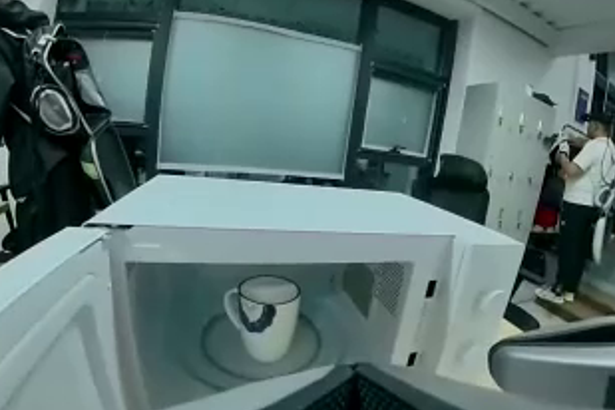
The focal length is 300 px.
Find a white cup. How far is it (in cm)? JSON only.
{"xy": [263, 307], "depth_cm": 32.8}
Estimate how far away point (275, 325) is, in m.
0.339
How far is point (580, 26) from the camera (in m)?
2.369
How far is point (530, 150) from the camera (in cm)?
242.7
